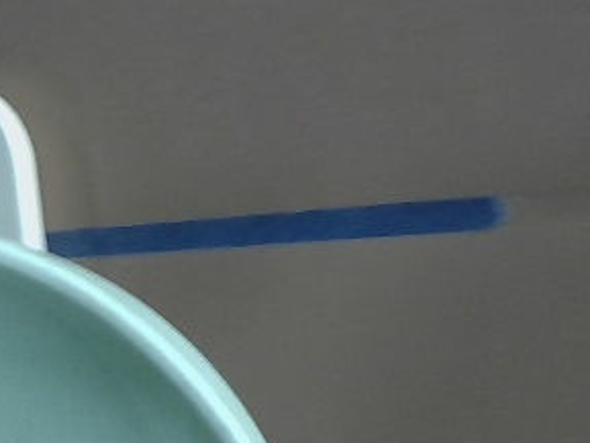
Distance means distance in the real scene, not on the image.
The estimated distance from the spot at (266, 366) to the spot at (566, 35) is 13 cm.
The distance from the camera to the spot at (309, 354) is 29 cm.
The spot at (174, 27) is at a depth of 29 cm.
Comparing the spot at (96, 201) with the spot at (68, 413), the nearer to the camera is the spot at (68, 413).
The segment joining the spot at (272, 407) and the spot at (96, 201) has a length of 9 cm.
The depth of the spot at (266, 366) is 30 cm.
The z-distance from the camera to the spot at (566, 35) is 26 cm.
